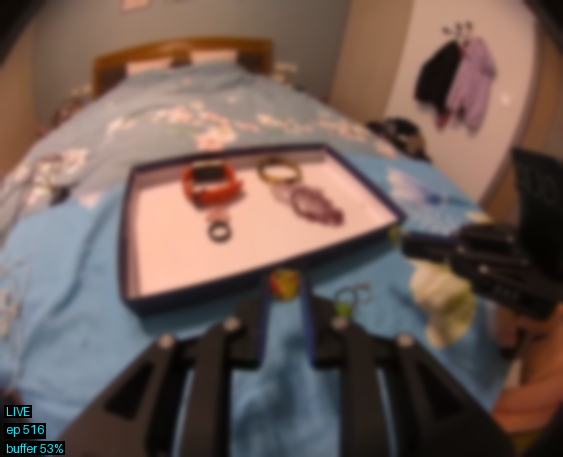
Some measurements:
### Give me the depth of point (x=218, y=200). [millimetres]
232

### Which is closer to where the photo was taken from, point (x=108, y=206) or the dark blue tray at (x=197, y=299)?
dark blue tray at (x=197, y=299)

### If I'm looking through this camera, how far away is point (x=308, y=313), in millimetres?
87

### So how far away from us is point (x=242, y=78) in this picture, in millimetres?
1395

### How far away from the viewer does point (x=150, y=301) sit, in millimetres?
123

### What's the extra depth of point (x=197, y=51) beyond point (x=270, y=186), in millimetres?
1078

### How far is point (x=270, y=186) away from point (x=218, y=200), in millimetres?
70

